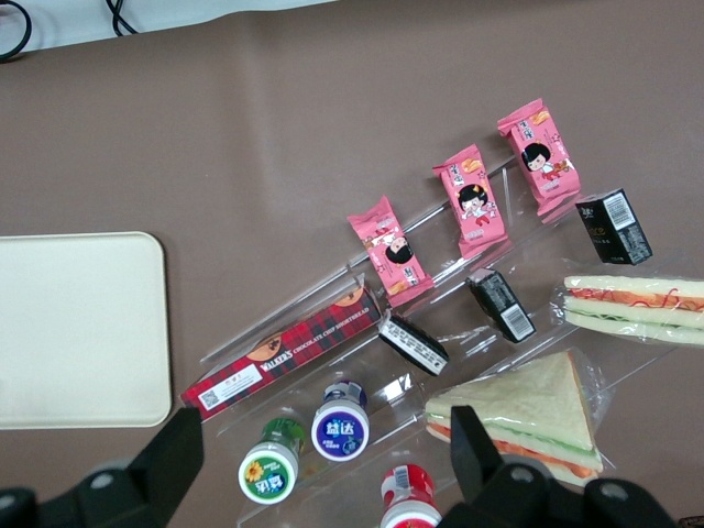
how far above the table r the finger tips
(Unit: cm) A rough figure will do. The drop is 41 centimetres.
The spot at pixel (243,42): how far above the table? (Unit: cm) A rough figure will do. It's 0 centimetres up.
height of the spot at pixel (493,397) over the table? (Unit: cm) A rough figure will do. It's 19 centimetres up.
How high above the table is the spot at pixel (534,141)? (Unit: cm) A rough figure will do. It's 7 centimetres up.
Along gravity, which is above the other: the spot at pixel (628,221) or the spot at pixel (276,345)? The spot at pixel (628,221) is higher.
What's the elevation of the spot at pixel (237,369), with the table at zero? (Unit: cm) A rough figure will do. It's 11 centimetres up.
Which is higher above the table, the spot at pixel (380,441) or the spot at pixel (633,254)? It's the spot at pixel (633,254).
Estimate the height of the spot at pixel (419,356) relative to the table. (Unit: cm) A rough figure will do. Its height is 14 centimetres.
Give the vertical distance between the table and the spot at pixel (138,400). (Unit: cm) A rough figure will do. It's 0 centimetres up.
